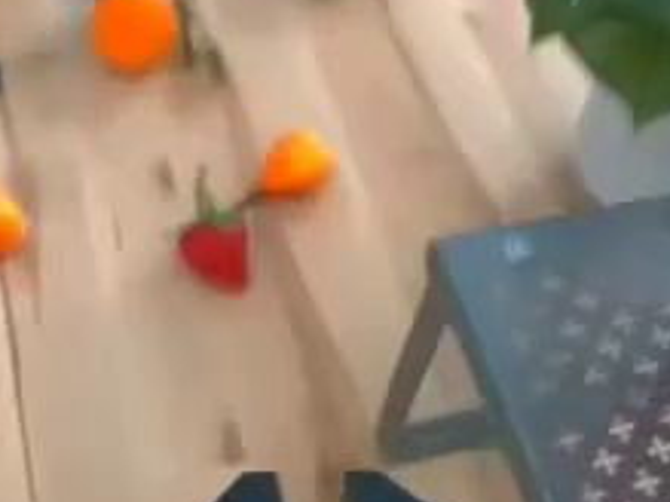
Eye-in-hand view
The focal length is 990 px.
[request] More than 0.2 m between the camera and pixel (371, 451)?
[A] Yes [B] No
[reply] A
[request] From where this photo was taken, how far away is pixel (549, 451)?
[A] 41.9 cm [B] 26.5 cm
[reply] B
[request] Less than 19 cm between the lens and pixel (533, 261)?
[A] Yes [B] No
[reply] B
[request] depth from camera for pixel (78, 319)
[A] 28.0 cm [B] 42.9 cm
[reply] B
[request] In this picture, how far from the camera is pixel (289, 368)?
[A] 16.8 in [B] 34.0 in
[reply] A
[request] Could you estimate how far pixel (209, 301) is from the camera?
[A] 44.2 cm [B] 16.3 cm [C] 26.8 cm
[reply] A
